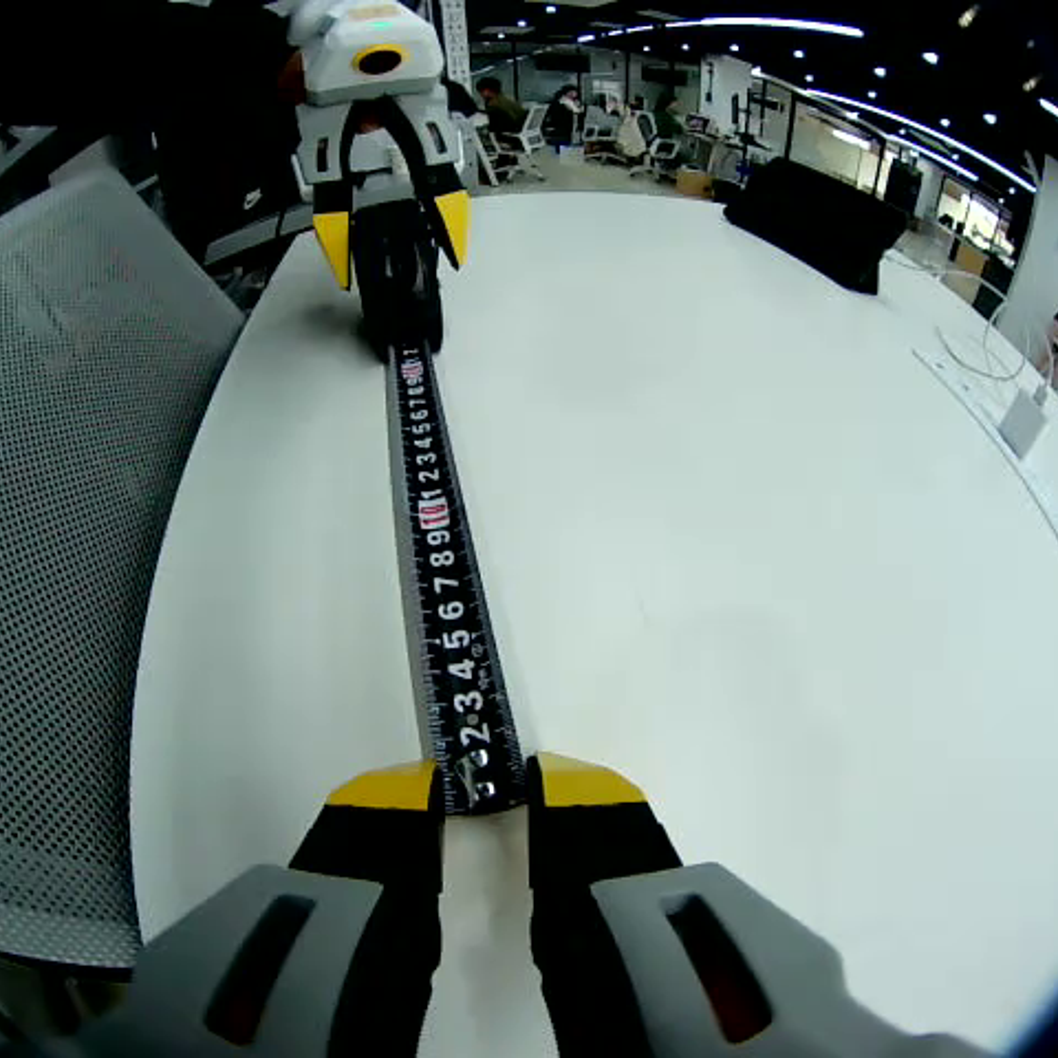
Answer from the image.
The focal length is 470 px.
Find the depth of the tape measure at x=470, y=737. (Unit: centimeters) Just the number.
12.3

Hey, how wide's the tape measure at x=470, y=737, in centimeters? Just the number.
2.4

